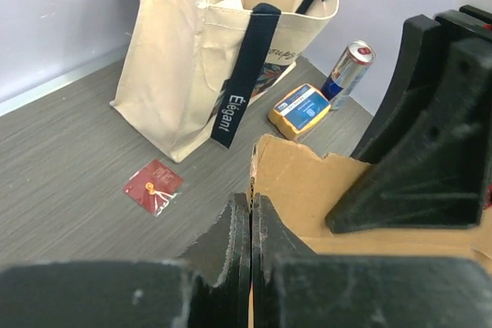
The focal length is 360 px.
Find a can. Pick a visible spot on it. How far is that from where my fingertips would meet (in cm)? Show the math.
Where the fingertips would meet: at (249, 201), depth ≈ 14.9 cm
Can: at (348, 69), depth ≈ 62.1 cm
Forward = object depth - fingertip depth = 62.1 - 14.9 = 47.2 cm
Right of the fingertips ≈ 16.1 cm
Down from the fingertips ≈ -17.1 cm
Total distance = sqrt(forward^2 + right^2 + down^2) = sqrt(47.2^2 + 16.1^2 + (-17.1)^2) = 52.7 cm
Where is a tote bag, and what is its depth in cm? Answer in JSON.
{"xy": [192, 46], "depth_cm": 40.7}
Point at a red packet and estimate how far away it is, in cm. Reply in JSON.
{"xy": [154, 186], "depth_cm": 52.5}
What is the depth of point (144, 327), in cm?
3.0
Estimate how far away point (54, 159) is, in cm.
50.8
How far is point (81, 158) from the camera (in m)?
0.519
